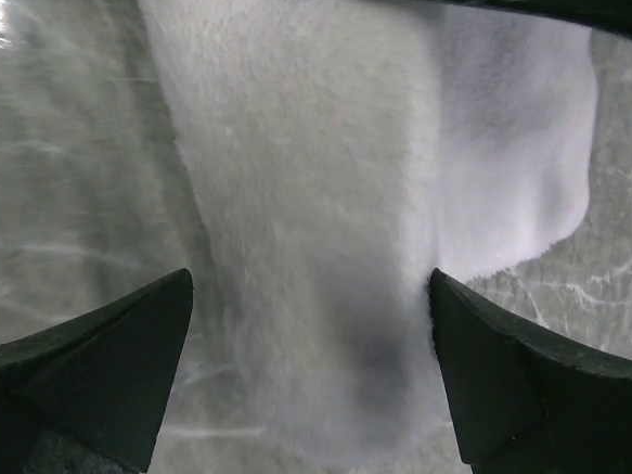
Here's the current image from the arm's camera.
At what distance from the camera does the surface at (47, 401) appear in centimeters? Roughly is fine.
7 centimetres

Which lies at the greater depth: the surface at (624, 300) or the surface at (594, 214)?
the surface at (624, 300)

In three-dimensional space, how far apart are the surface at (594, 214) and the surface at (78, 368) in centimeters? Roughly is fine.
28 centimetres

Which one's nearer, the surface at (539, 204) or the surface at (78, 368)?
the surface at (78, 368)

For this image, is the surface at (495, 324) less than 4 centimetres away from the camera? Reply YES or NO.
NO

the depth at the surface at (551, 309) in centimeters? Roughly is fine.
27 centimetres

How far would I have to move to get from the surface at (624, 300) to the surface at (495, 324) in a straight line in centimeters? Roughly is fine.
28 centimetres

